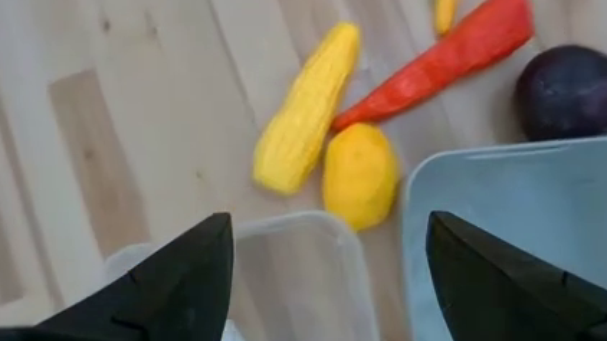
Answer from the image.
Which one, the red carrot-shaped toy or the yellow corn cob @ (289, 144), is farther from the gripper's fingertips? Return JSON.
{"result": "red carrot-shaped toy"}
State whether the dark purple beet appears to the right or left of the fingertips in the image. Return JSON.
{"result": "right"}
In the image, going from the yellow corn cob to the dark purple beet, is the direction up or down? Return JSON.
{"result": "up"}
Does a forward move of 5 in take the gripper's fingertips past the dark purple beet? Return JSON.
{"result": false}
